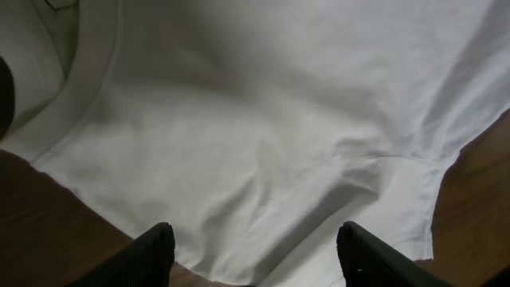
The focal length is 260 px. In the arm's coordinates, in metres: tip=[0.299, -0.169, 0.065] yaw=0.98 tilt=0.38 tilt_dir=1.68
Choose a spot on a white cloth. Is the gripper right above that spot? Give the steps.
White cloth: at (278, 119)
Where the gripper would land: (220, 172)
Offset right in the picture ≈ 0.038 m
Offset up in the picture ≈ 0.033 m
Picture right, in the arm's axes = (cos(yaw), sin(yaw)) = (cos(0.98), sin(0.98)) = (0.557, 0.830)
Picture up, in the arm's axes = (-sin(yaw), cos(yaw)) = (-0.830, 0.557)
Move = offset right * picture right + offset up * picture up = 0.038 * (0.557, 0.830) + 0.033 * (-0.830, 0.557) = (-0.006, 0.050) m
Target = tip + move = (0.299, -0.169) + (-0.006, 0.050) = (0.293, -0.119) m
Distance to move = sqrt((-0.006)^2 + 0.050^2) = 0.050 m
Lined up (within 0.02 m)? 0.050 >= 0.02, so no
